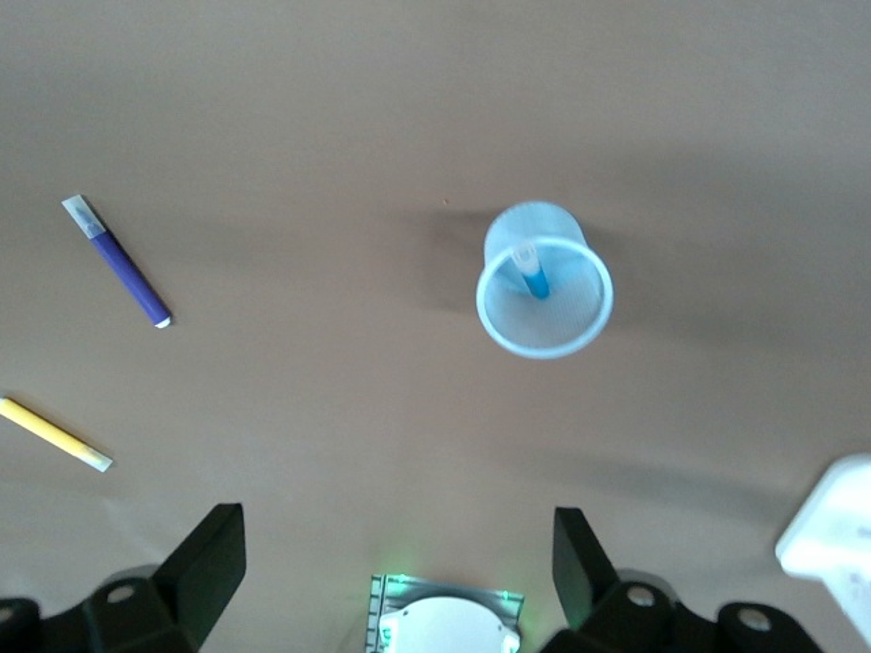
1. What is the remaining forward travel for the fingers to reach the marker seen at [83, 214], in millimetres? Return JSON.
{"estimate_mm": 304}
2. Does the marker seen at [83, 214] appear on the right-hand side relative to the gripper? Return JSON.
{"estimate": false}
